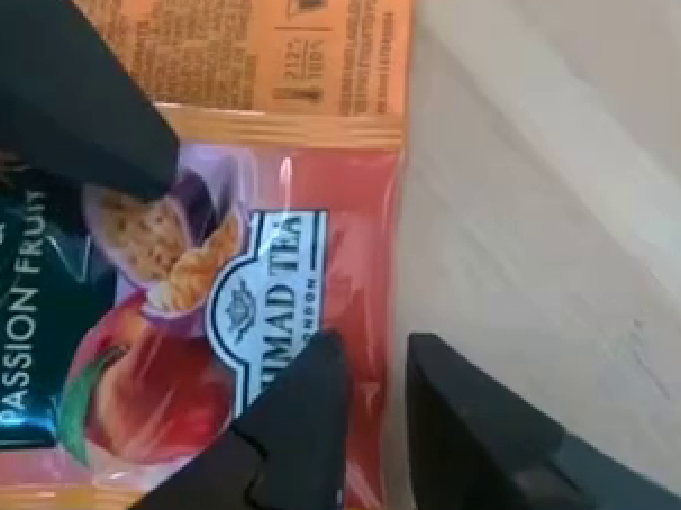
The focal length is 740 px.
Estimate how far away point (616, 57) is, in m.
0.11
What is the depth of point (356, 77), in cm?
11.7
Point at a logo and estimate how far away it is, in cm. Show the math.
Location: (266, 297)
Edges: (207, 308), (319, 315)
Size in pixels = √((319 - 207)² + (315 - 308)²) = 112 px
Real size ≈ 1.7 cm
Distance = focal length · real size / size in pixels = 740 · 1.7 / 112 = 11.2 cm
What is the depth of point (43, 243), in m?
0.11
